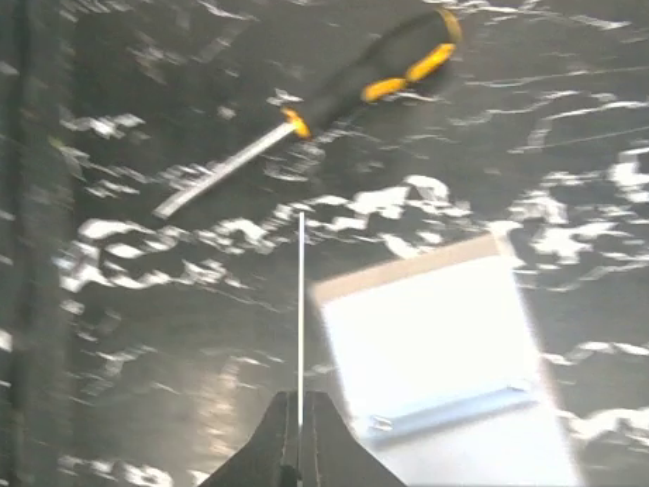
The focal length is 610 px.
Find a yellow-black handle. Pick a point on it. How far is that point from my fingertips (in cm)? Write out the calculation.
Where the fingertips would meet: at (303, 404), depth ≈ 14.9 cm
Yellow-black handle: at (411, 51), depth ≈ 32.4 cm
Forward = object depth - fingertip depth = 32.4 - 14.9 = 17.5 cm
Right of the fingertips ≈ 5.6 cm
Down from the fingertips ≈ -16.5 cm
Distance = √(forward² + right² + down²) = √(17.5² + 5.6² + (-16.5)²) = 24.7 cm
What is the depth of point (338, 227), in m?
0.336
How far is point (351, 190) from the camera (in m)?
0.339
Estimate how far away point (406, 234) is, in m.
0.332
